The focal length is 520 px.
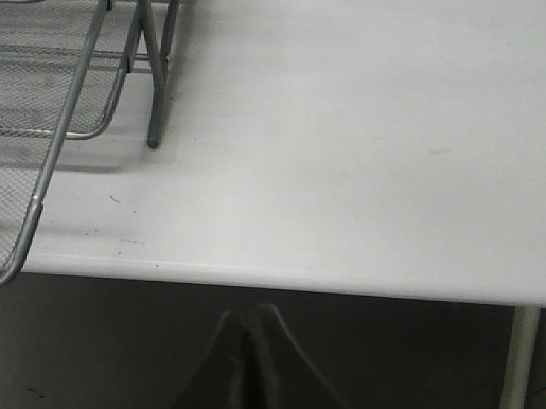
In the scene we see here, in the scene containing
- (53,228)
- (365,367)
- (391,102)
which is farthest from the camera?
(365,367)

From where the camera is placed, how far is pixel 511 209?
1.393ft

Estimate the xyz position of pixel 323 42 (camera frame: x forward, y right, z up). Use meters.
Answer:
(0.519, 0.050, 0.159)

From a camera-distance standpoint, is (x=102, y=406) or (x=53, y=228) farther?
(x=102, y=406)

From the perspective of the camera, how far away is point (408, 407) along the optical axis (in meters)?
0.979

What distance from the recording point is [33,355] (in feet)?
3.392

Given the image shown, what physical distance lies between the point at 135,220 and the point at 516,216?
30.1 centimetres

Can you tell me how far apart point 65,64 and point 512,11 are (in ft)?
1.448

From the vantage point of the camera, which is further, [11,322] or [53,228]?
[11,322]

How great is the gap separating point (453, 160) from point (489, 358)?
672 millimetres

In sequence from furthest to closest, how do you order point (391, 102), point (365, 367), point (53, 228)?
point (365, 367)
point (391, 102)
point (53, 228)

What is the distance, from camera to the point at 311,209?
42.3 centimetres

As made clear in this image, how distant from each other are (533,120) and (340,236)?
8.19 inches

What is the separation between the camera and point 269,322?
0.341 feet

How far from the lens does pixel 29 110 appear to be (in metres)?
0.448

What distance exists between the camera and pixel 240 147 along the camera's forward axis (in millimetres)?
453

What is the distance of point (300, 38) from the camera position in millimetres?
521

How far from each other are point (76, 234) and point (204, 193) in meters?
0.106

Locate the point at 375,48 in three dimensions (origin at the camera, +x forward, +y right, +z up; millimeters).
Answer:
(514, 99, 151)

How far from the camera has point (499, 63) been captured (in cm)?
50.4

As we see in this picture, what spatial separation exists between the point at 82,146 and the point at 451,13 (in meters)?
0.383

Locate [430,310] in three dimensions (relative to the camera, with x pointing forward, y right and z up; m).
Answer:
(0.962, 0.284, -0.192)
